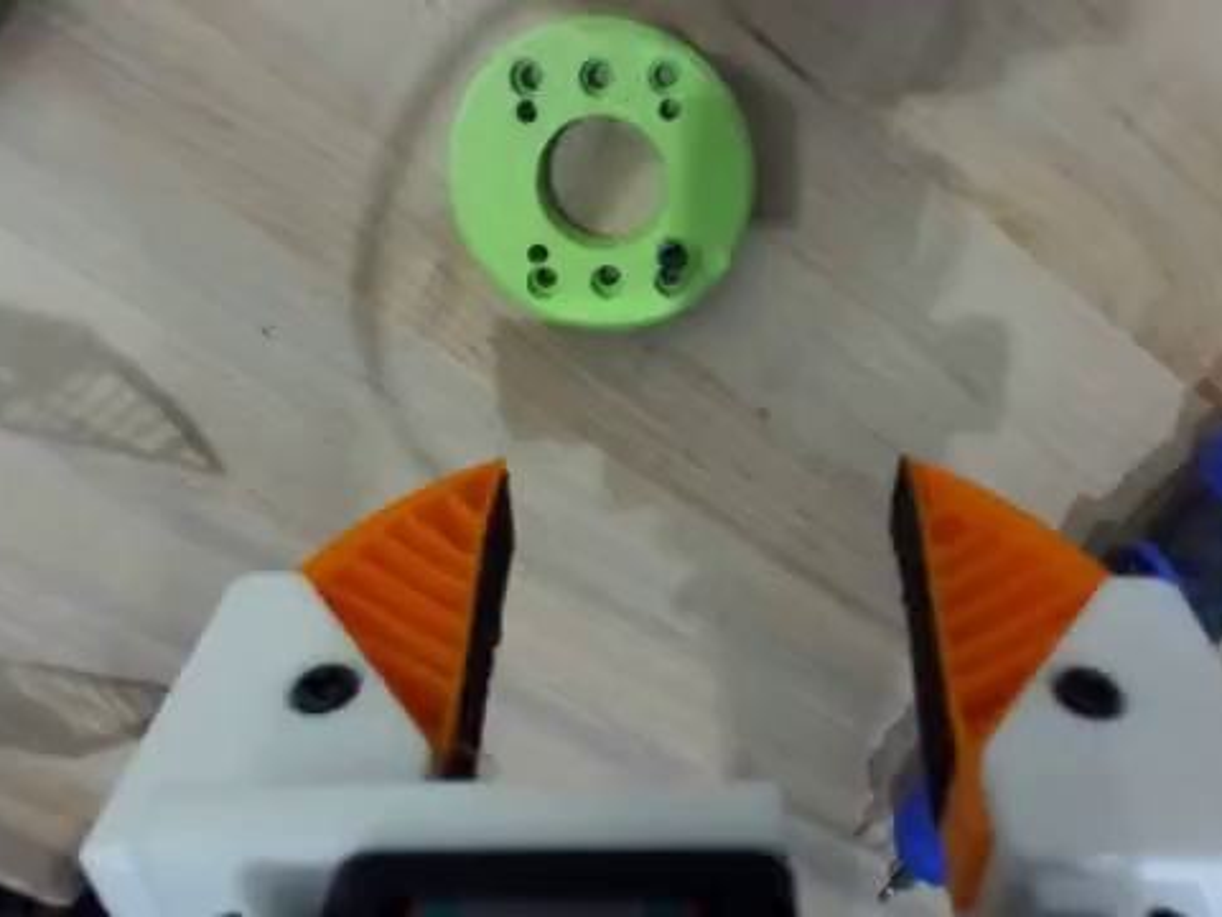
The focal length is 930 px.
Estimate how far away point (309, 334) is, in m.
0.302
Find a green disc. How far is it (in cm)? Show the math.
Location: (594, 67)
Endpoints: (451, 171), (752, 171)
Size in the image = 752 − 451 = 301 px
Physical size ≈ 8.5 cm
Distance from the camera = focal length × physical size / size in the image = 930 × 8.5 / 301 = 26.3 cm
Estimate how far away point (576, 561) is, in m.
0.338
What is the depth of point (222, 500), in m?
0.324
